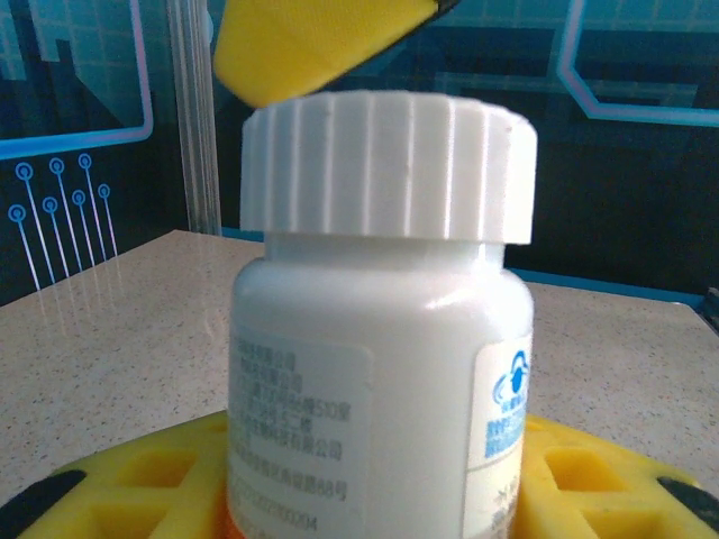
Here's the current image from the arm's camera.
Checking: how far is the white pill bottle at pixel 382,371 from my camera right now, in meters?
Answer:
0.051 m
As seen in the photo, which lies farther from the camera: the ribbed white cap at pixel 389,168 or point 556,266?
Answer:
point 556,266
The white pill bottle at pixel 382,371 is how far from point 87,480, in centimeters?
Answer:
4.8 cm
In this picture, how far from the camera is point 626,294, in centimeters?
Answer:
56.9 cm
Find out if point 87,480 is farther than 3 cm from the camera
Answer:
yes
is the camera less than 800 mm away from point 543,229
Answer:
yes
